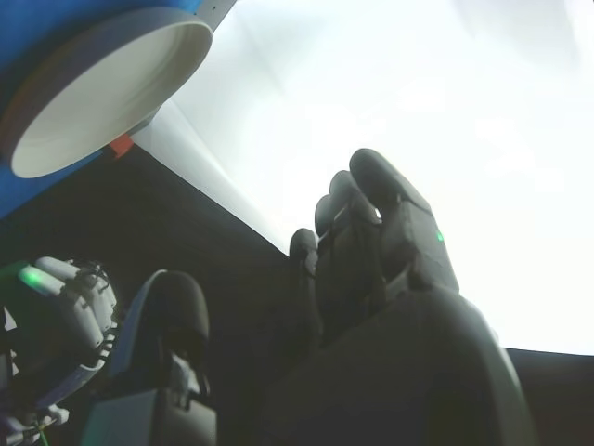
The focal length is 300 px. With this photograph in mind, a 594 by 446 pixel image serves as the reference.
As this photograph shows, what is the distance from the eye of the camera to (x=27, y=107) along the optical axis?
0.176 metres

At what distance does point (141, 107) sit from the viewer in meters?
0.336
